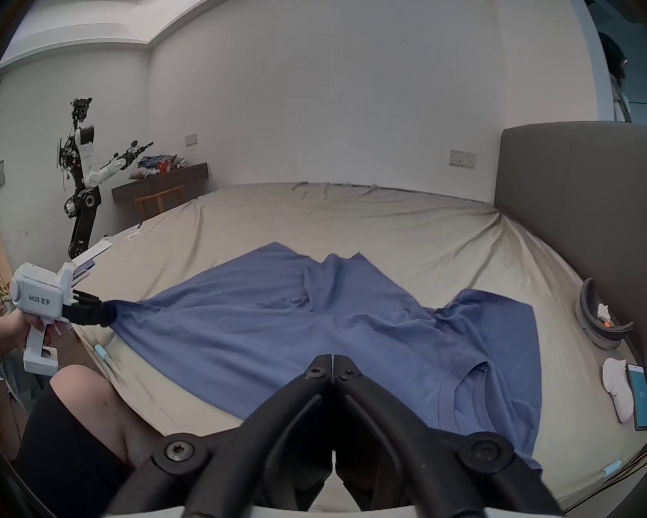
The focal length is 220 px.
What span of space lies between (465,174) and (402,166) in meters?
0.41

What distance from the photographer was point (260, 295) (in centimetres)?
41.6

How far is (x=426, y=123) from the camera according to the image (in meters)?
1.09

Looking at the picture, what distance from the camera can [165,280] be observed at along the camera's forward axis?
1.546 ft

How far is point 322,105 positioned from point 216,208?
3.052 feet

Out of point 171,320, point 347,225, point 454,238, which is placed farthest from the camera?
point 347,225

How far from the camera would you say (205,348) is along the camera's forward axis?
296 mm

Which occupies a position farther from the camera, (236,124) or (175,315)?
(236,124)

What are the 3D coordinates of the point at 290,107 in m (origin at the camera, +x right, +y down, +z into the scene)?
(-0.236, -1.032, 1.298)

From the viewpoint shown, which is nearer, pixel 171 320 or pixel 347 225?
pixel 171 320

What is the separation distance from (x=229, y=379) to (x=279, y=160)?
1.54 m

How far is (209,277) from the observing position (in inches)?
18.60

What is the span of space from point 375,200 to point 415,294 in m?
0.74

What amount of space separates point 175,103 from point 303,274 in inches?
90.75

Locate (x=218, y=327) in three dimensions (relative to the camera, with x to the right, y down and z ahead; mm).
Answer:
(-176, 114, 336)

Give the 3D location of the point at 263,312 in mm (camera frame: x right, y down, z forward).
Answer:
(-105, 92, 372)

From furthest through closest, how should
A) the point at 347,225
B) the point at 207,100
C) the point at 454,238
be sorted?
the point at 207,100, the point at 347,225, the point at 454,238

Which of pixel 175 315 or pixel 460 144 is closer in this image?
pixel 175 315

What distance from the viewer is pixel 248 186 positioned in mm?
1532

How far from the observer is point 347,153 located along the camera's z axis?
4.409 ft

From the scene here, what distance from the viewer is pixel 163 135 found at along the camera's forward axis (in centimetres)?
170.5

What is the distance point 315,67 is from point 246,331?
1580mm

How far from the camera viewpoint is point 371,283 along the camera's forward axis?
1.442ft
